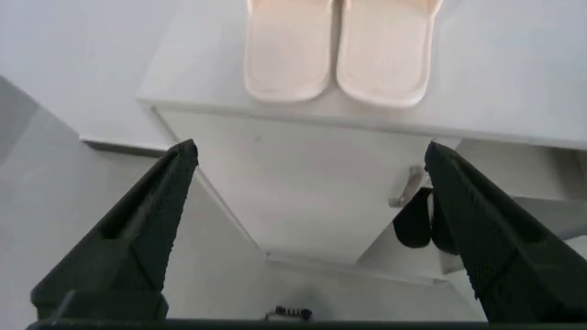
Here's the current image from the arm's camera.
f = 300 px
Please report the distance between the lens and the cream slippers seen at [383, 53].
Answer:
I'd say 28.8 centimetres.
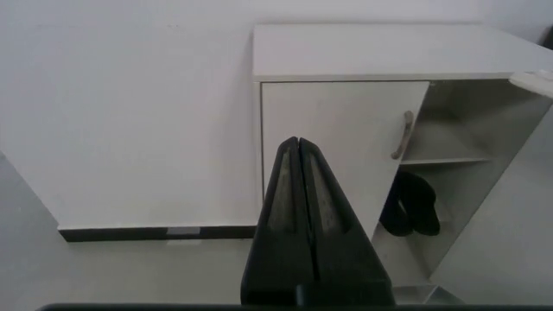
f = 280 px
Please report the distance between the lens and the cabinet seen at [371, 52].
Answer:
I'd say 42.5 centimetres.
